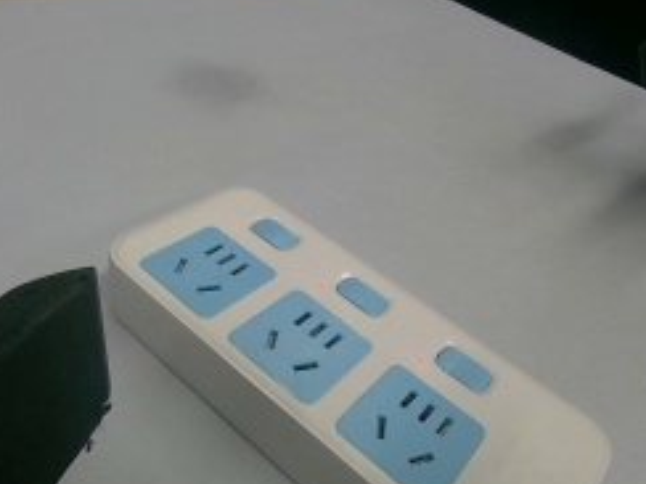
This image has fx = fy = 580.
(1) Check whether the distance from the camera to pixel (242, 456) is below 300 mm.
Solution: Yes.
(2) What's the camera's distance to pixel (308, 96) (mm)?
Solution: 378
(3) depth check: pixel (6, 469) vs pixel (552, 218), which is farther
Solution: pixel (552, 218)
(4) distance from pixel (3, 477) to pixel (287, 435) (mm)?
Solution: 108
